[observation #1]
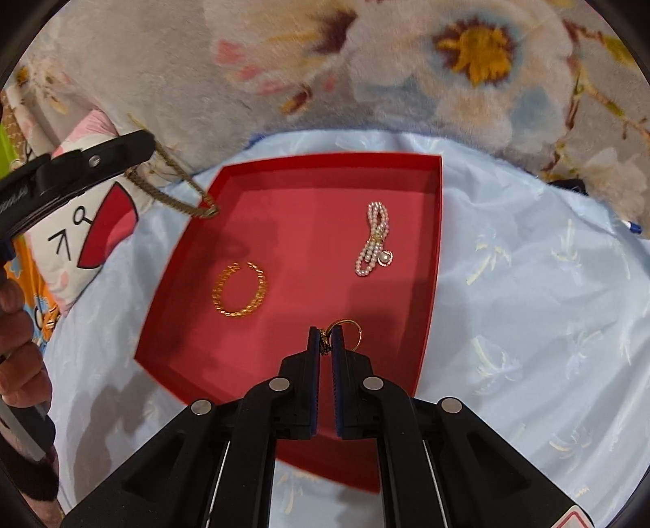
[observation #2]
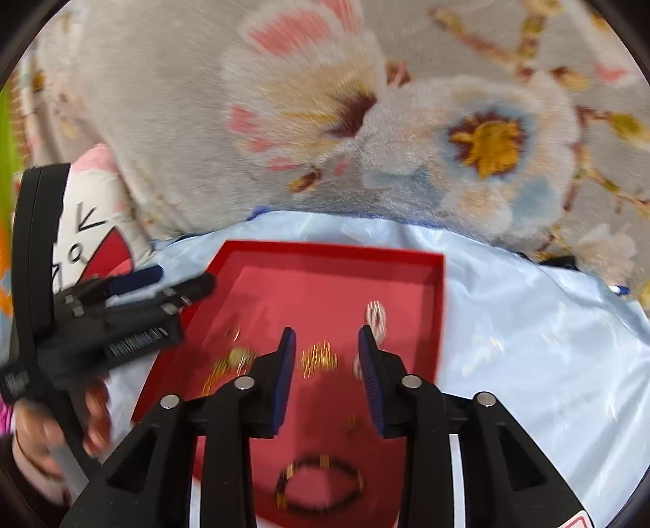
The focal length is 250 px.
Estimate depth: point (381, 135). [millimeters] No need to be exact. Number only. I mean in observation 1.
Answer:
226
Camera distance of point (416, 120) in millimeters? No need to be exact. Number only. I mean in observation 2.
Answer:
171
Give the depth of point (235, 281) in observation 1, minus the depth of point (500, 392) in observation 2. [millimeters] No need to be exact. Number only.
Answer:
86
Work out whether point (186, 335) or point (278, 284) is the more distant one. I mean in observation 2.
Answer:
point (278, 284)
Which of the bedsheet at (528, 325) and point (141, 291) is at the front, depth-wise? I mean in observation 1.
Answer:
bedsheet at (528, 325)
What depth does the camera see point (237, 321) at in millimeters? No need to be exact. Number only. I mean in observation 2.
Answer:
265
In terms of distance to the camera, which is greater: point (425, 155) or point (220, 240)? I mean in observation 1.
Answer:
point (220, 240)
